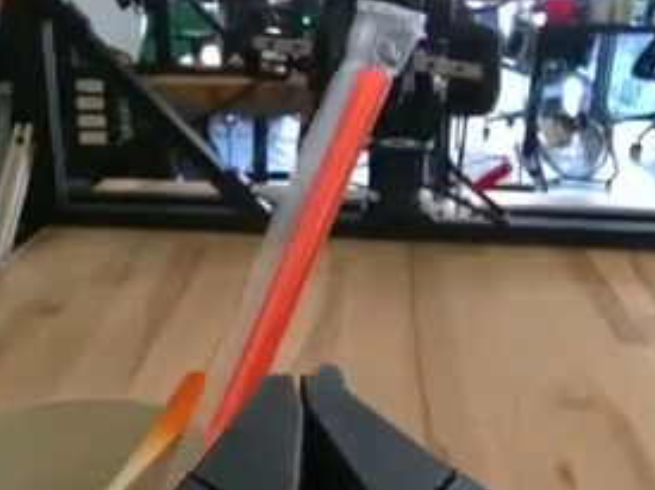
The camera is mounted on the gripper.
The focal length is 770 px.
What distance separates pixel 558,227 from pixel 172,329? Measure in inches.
15.7 in
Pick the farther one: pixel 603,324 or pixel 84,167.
pixel 84,167
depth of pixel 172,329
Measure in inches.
22.5 in
